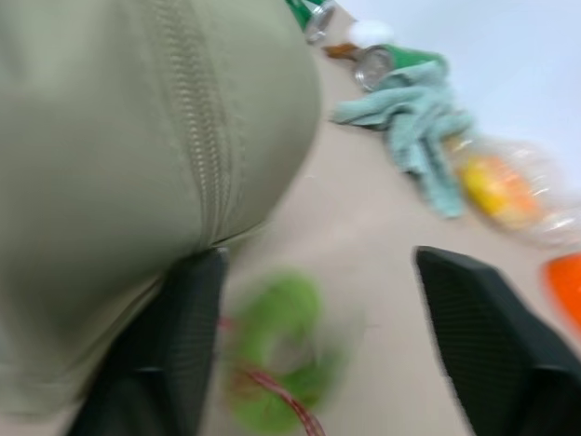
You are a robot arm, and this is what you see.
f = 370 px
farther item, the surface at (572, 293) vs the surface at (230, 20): The surface at (572, 293)
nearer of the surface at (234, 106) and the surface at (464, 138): The surface at (234, 106)
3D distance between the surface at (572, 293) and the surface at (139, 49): 0.456 m
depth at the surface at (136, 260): 0.073 m
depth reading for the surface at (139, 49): 0.063 m
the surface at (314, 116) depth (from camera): 0.107 m
